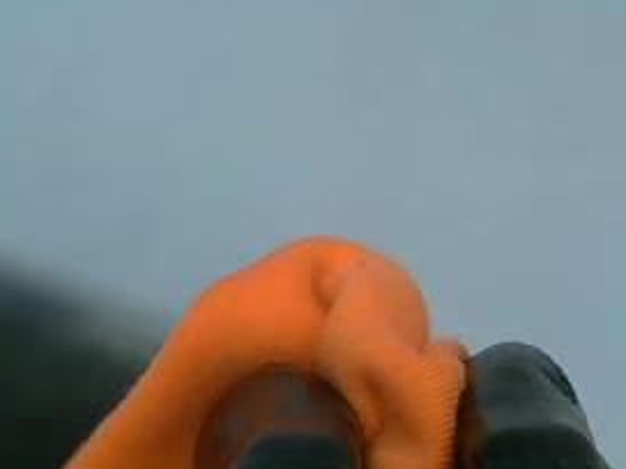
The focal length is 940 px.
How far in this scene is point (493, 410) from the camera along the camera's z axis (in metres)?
0.078

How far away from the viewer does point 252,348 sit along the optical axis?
96 millimetres

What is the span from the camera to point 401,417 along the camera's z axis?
0.081 m

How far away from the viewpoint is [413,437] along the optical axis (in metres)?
0.079

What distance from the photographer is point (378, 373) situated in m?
0.084

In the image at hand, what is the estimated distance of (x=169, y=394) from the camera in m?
0.098

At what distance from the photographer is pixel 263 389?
9.5 cm
